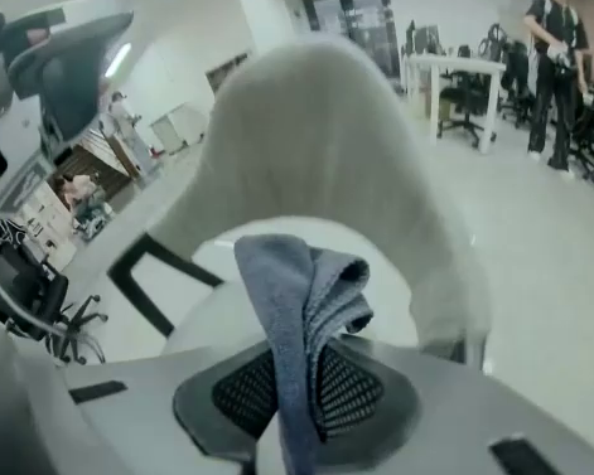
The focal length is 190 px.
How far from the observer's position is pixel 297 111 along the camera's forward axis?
0.776 feet

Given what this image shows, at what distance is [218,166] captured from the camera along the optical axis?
33.2cm

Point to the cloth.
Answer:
[299,294]

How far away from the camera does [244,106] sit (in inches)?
10.35

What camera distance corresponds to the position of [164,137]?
3104mm

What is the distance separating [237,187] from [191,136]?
3.767 metres

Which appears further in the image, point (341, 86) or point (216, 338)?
point (216, 338)

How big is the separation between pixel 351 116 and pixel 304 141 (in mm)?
81

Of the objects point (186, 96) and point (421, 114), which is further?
point (186, 96)

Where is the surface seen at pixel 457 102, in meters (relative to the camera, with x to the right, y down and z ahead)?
(1.517, -1.293, 1.231)

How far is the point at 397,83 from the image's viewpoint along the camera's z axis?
3.409 m

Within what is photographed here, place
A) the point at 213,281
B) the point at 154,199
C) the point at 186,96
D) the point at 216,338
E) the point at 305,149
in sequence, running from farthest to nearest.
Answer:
the point at 186,96, the point at 154,199, the point at 213,281, the point at 216,338, the point at 305,149

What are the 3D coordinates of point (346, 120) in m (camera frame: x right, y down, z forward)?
(0.059, -0.142, 0.204)

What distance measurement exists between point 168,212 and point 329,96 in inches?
13.69

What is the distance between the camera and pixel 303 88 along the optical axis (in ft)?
0.693

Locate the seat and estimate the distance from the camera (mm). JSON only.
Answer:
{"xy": [202, 308], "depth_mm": 403}

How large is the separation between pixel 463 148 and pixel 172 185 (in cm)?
346.3

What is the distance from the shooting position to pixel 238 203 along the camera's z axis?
37.3 cm

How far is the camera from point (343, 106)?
19.7 cm
